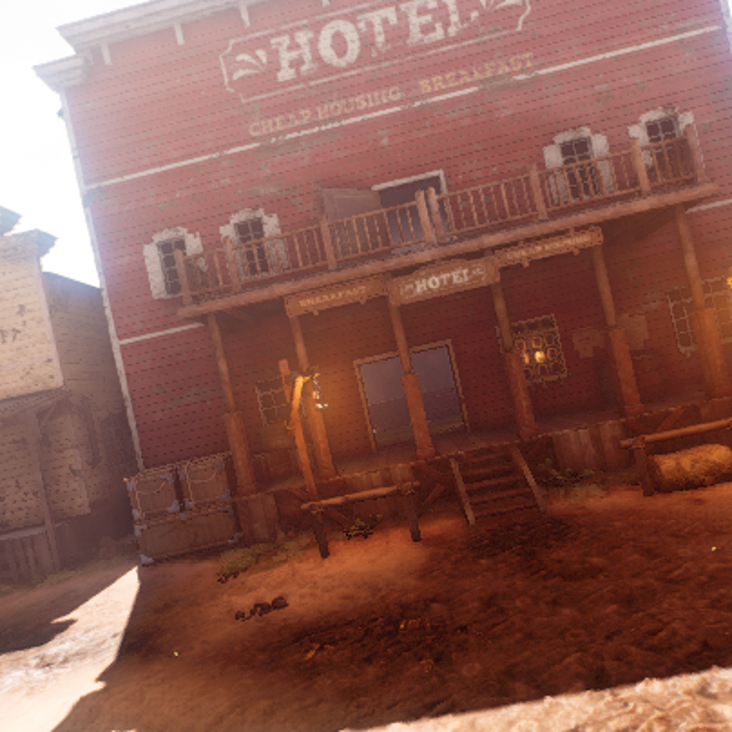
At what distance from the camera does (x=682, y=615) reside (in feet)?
16.6

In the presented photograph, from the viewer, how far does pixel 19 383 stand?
14.5m

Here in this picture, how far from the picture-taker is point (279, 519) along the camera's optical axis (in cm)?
1137

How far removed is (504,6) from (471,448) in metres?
10.7

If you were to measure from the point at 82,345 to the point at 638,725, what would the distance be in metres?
15.7

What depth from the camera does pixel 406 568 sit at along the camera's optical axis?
7933mm

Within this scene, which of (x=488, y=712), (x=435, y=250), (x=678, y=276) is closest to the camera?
(x=488, y=712)

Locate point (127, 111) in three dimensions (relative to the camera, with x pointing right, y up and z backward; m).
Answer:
(-6.00, 6.36, -14.72)

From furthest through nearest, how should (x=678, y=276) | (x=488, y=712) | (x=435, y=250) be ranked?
(x=678, y=276) > (x=435, y=250) > (x=488, y=712)

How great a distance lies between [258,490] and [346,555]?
311cm

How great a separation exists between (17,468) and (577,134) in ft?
52.5

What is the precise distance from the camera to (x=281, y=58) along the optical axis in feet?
47.7

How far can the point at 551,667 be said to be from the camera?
4.60 metres

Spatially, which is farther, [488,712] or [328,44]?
[328,44]

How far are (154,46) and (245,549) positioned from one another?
12.5 m

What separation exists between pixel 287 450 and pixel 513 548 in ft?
22.4

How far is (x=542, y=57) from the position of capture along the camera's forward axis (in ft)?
46.6

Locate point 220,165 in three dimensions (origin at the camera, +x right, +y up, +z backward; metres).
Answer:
(-3.63, 4.93, -14.53)

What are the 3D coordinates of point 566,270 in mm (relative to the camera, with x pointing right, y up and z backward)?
(4737, 2221, -13977)

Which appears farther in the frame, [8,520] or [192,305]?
[8,520]

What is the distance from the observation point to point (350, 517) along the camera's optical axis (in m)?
11.4

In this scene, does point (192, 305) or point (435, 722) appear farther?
point (192, 305)

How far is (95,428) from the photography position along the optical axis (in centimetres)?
1543
